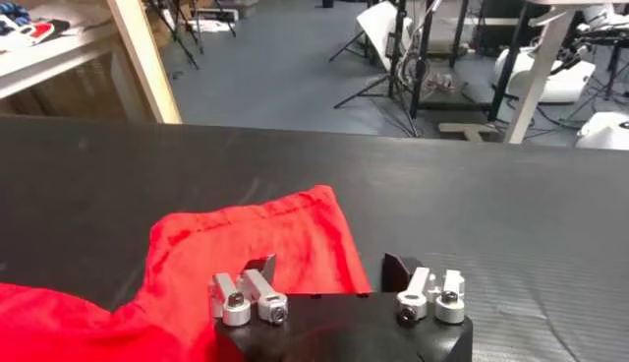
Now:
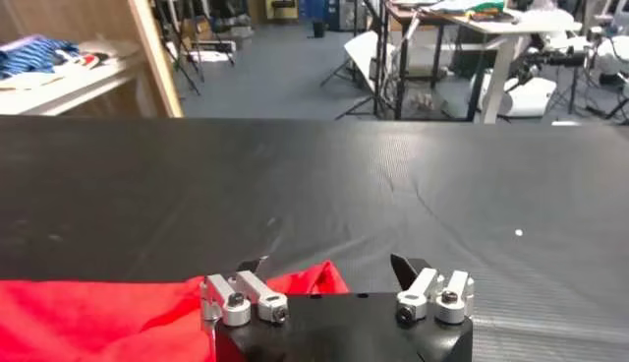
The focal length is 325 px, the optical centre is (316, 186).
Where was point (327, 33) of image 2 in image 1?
[337, 3]
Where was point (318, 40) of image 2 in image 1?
[328, 10]
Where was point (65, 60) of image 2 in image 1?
[9, 29]
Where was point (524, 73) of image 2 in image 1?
[569, 54]
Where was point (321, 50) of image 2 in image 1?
[331, 21]
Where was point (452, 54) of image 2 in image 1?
[474, 29]
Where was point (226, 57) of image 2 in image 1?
[227, 27]
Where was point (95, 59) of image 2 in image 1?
[51, 28]
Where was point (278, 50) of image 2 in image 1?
[284, 21]
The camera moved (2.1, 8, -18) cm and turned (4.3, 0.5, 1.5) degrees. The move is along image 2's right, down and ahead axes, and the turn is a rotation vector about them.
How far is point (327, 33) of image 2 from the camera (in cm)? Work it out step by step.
In image 1: (337, 3)
Lens distortion: small
Without the rotation = (337, 3) rotated by (-4.3, -0.5, -1.5) degrees = (329, 34)
Parallax in x = 329 - 327 = 2 px, too small to triangulate
Depth by eye ≈ 535.7 cm
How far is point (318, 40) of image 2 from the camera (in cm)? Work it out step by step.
In image 1: (328, 10)
Lens distortion: small
Without the rotation = (328, 10) rotated by (-4.3, -0.5, -1.5) degrees = (321, 40)
Parallax in x = 321 - 318 = 3 px, too small to triangulate
Depth by eye ≈ 495.8 cm
